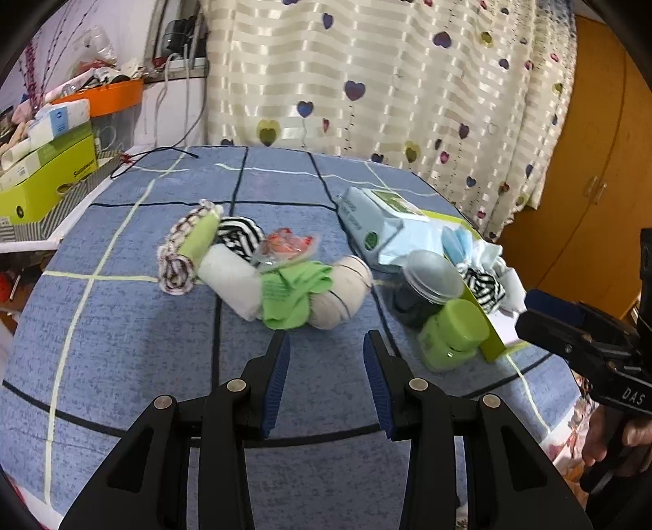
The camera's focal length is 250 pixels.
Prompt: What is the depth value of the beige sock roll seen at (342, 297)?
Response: 0.207 m

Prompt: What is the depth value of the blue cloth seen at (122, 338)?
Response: 0.163 m

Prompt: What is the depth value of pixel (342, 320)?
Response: 0.213 m

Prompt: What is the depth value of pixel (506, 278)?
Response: 0.299 m

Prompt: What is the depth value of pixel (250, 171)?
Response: 0.452 m

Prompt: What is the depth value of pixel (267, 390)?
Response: 0.078 m

